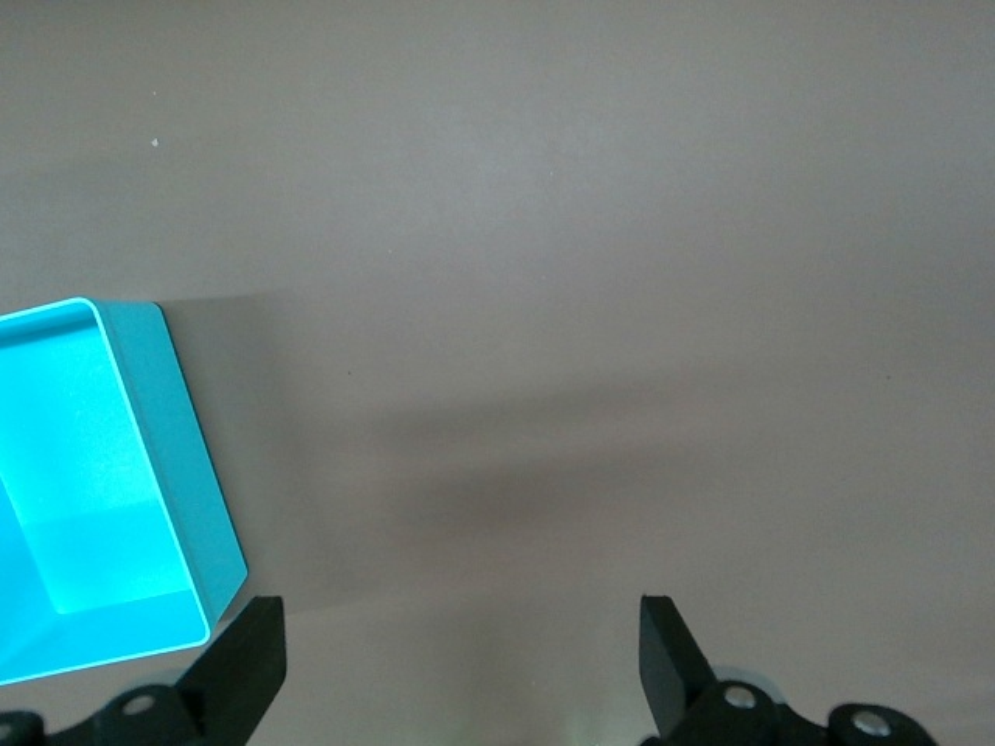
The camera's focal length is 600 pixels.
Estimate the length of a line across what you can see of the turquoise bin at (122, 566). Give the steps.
Physical span ≈ 32.7 cm
Opposite edges: (123, 303), (123, 659)
Apparent span = 659 − 303 = 356 px
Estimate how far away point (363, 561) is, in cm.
63.3
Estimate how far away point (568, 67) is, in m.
0.531
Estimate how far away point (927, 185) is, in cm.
54.5
